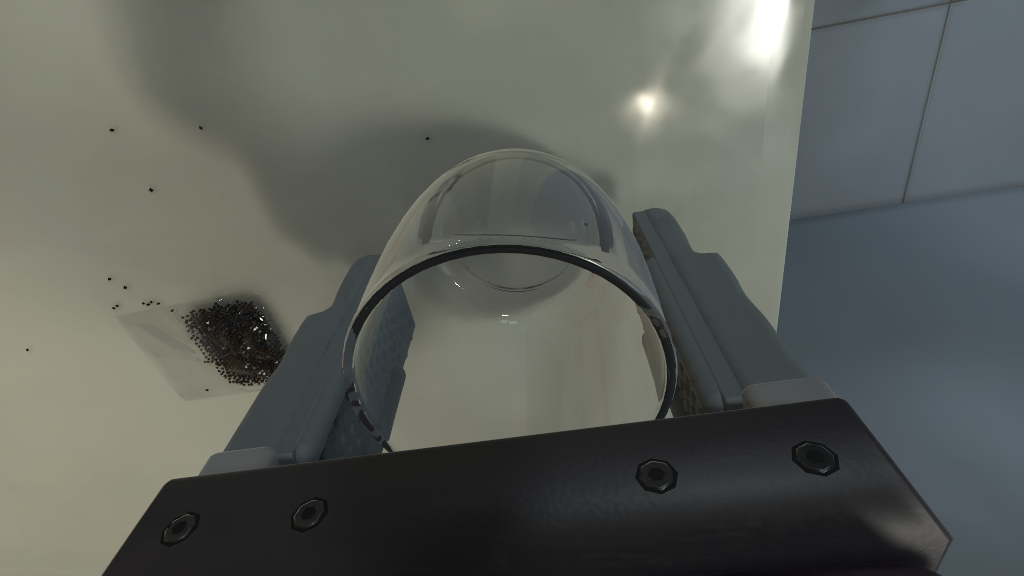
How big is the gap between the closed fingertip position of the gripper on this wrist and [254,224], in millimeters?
96

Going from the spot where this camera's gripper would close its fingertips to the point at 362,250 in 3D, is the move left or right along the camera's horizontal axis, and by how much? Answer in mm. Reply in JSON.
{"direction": "left", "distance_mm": 55}

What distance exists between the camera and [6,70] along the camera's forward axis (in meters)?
0.152

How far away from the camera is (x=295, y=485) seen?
67 millimetres

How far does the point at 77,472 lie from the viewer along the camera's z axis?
256 mm

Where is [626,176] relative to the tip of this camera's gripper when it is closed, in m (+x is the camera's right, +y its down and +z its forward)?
(0.037, -0.032, 0.009)

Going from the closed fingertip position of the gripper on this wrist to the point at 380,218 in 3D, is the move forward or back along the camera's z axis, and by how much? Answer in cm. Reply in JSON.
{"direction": "forward", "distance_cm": 2.0}

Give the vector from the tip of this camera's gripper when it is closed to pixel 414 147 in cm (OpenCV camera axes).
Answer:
(-3.2, -4.0, 0.7)

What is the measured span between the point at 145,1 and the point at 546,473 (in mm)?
169

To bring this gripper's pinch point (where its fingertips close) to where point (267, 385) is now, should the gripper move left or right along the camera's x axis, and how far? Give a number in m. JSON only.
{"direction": "left", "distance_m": 0.052}

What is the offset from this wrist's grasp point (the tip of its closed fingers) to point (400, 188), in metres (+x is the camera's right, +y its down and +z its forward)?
(-0.038, -0.029, 0.014)

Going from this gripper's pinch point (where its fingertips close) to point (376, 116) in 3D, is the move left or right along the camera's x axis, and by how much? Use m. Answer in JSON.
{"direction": "left", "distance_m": 0.043}

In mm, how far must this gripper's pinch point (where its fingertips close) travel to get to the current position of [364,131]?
65

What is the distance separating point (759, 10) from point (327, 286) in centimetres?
16.6

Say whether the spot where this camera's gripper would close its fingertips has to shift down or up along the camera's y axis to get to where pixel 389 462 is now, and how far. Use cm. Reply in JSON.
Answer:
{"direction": "down", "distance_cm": 2.8}

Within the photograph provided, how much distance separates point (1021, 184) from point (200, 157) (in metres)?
1.434

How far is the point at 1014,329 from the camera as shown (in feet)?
2.313

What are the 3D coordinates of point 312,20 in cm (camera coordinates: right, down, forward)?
(-5.7, -7.6, 14.2)

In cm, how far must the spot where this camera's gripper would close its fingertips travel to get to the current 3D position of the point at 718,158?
7.5

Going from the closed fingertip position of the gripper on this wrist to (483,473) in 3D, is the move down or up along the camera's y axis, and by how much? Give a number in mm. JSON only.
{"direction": "down", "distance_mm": 28}
